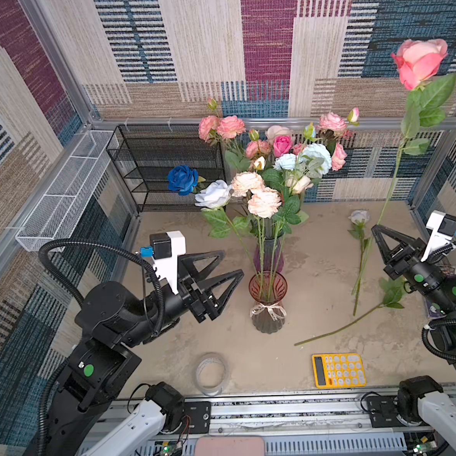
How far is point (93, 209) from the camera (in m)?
0.981
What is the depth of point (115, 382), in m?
0.407
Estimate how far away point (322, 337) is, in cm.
88.5
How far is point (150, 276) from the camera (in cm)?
43.8
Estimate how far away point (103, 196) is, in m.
1.046
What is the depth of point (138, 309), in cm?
41.4
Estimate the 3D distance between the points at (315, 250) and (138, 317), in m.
0.792
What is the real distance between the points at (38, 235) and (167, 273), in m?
0.467
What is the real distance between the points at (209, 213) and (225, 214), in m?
0.037
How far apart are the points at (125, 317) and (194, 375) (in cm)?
47.1
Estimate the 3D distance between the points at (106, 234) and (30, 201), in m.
0.355
